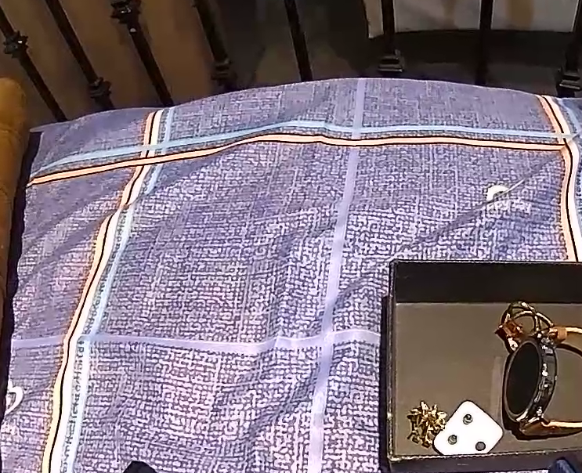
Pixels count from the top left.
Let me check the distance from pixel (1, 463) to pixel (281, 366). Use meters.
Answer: About 0.194 m
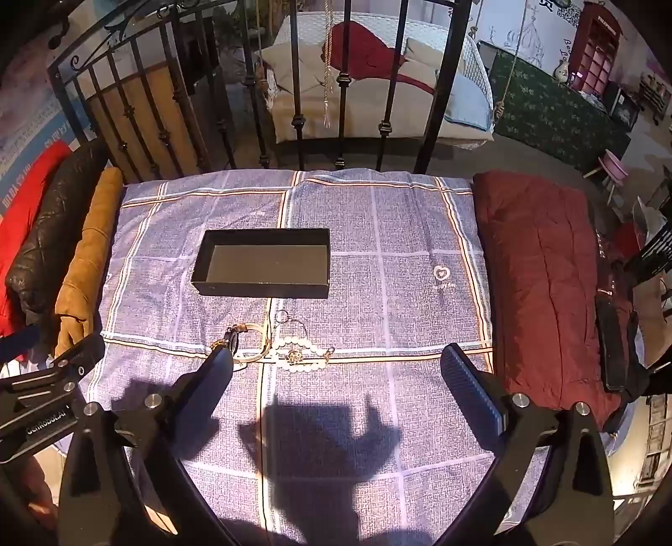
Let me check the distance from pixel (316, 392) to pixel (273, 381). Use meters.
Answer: About 0.057 m
